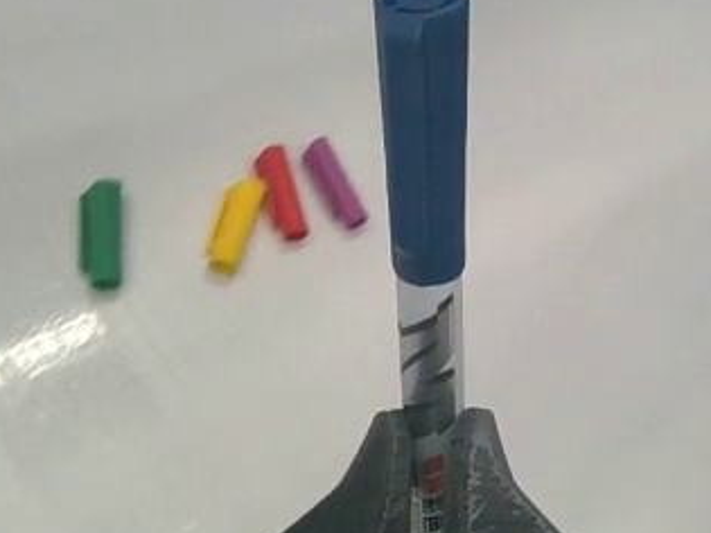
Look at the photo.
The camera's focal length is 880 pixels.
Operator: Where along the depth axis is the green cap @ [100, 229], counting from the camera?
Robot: Roughly 13.0 inches.
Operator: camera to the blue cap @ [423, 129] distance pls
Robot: Depth: 4.4 inches.
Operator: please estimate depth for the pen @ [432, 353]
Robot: About 5.2 inches from the camera.
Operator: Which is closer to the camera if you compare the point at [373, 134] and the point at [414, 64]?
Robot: I'd say the point at [414, 64].
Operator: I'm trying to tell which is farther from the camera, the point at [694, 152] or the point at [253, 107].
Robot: The point at [694, 152] is the more distant one.
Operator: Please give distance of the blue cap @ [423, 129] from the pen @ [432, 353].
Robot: ~1.4 inches
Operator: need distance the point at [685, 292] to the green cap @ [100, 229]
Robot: roughly 11.3 inches
